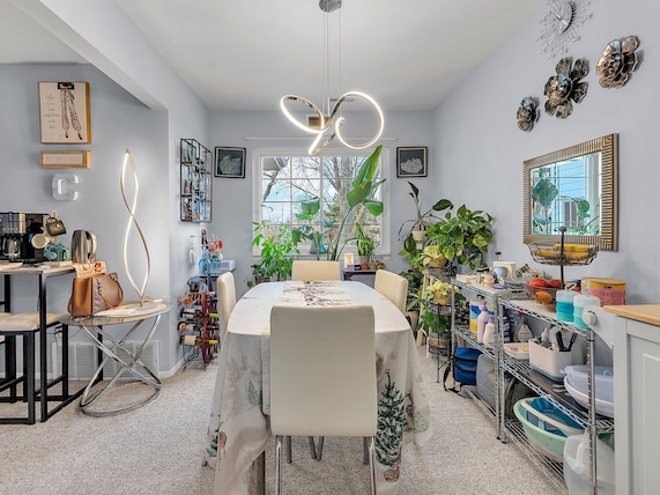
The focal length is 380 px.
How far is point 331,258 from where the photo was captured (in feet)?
14.1

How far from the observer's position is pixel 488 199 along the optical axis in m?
3.29

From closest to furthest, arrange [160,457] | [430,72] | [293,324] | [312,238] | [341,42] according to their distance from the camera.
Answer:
[293,324] < [160,457] < [341,42] < [430,72] < [312,238]

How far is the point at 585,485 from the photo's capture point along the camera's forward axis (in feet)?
5.27

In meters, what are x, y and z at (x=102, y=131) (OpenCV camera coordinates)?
(-1.80, -0.92, 2.97)

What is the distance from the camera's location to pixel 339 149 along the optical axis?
4573 mm

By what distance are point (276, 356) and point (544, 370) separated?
1.40 meters

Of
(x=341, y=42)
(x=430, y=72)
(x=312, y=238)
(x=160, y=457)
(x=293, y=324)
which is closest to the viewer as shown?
(x=293, y=324)

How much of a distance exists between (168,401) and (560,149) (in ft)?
9.93

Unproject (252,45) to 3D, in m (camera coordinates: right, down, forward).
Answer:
(-0.60, -1.55, 2.93)

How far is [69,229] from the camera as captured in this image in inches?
117

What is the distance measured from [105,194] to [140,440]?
1866 millimetres

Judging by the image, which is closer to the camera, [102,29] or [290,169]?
[102,29]

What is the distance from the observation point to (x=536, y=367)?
2.02 m

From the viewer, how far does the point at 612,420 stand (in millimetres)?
1545

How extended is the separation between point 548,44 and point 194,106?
309 cm

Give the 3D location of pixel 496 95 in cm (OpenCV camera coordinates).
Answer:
(133, -122, 312)

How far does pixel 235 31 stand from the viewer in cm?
272

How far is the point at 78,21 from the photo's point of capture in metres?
1.89

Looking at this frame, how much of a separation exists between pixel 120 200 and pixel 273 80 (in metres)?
1.76

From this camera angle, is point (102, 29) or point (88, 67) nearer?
point (102, 29)

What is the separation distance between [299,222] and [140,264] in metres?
2.05

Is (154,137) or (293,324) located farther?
(154,137)
